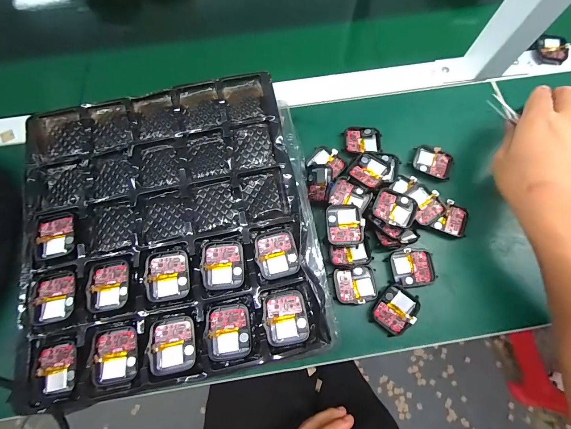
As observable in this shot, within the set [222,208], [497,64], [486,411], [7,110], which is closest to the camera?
[222,208]

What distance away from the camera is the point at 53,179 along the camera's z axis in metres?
0.272

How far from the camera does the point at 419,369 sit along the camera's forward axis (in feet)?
2.902

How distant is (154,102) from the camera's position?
29.6 centimetres

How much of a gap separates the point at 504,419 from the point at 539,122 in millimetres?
1030

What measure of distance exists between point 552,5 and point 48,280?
544 millimetres

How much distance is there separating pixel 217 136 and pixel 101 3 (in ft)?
2.714

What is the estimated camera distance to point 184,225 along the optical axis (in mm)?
257

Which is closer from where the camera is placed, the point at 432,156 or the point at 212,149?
the point at 212,149

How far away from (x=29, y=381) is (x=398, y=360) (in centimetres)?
93.5

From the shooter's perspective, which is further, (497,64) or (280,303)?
(497,64)

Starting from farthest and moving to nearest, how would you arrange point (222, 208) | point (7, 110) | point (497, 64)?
point (7, 110) > point (497, 64) > point (222, 208)

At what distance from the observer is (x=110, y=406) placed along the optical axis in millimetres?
805

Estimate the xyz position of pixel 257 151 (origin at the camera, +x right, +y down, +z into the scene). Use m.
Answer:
(-0.029, -0.064, 0.279)

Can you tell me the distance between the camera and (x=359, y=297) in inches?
11.00

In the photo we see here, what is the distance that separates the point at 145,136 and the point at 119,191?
6.3 centimetres

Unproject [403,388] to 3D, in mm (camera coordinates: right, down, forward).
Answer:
(367, 543, 873)

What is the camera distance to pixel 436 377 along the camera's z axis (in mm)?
884

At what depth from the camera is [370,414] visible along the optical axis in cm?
38.2

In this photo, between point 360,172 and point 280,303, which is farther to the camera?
point 360,172

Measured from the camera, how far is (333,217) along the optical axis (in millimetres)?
286

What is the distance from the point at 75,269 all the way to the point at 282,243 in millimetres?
183

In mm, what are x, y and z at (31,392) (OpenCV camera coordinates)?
(-204, 142, 219)
